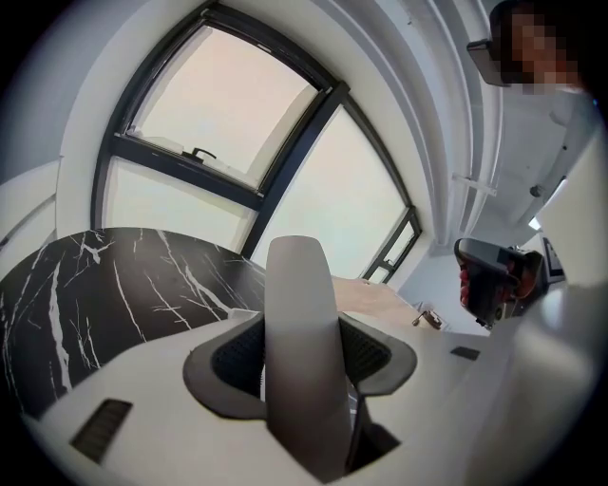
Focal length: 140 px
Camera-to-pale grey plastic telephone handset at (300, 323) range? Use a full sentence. The distance from the camera to the pale grey plastic telephone handset at (300, 323) is 8.6 cm.
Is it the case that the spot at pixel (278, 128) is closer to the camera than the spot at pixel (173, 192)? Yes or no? No.
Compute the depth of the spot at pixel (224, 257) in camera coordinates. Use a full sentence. From the viewpoint of this photo, the spot at pixel (224, 257) is 45.4 cm away.
